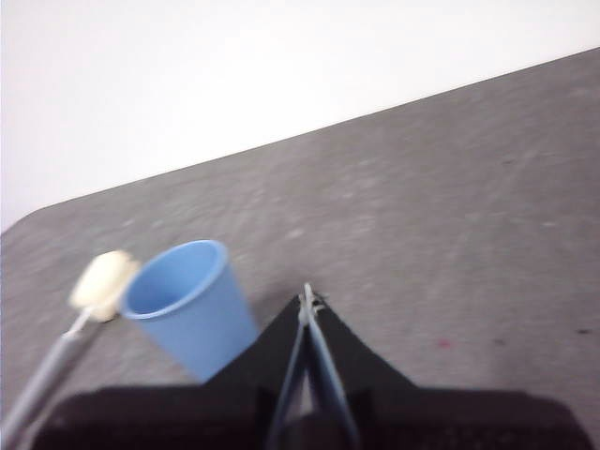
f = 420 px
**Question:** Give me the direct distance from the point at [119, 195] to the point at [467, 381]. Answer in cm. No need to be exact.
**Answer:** 77 cm

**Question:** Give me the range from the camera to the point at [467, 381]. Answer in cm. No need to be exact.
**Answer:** 28 cm

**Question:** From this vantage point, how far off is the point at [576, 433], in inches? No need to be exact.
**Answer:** 2 in

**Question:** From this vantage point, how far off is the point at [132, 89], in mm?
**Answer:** 775 mm

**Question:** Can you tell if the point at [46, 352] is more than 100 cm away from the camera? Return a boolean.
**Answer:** false

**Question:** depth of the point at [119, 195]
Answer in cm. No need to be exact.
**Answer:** 86 cm

